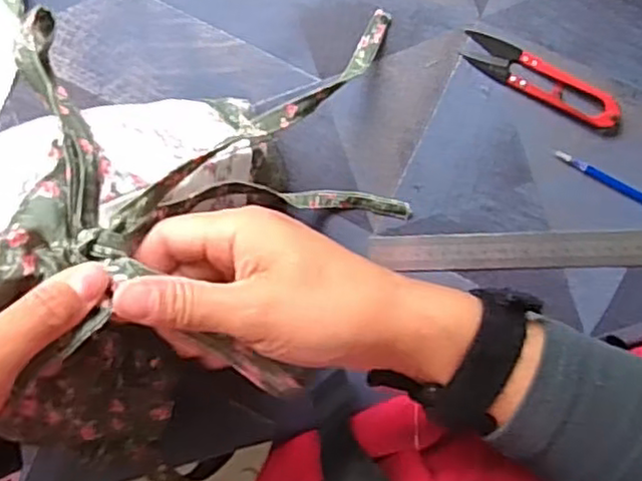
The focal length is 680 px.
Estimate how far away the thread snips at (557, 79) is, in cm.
48.1
